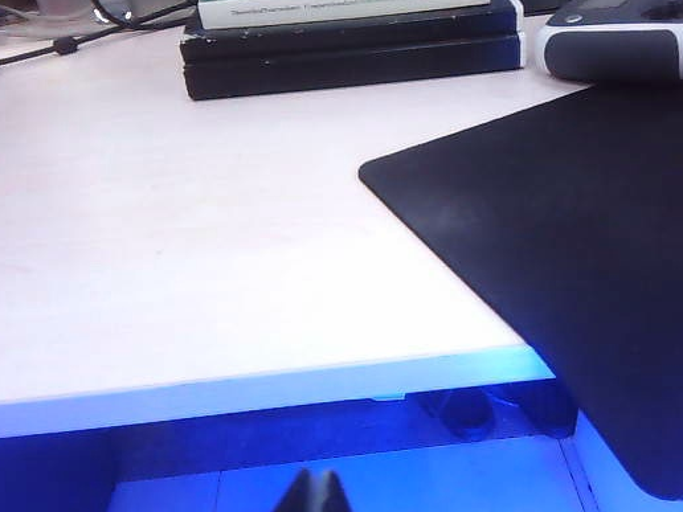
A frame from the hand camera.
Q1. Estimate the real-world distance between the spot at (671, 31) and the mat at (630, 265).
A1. Roughly 21.1 centimeters.

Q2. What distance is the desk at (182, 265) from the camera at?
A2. Roughly 34.1 centimeters.

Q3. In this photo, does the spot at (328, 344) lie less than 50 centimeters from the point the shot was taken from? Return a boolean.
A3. True

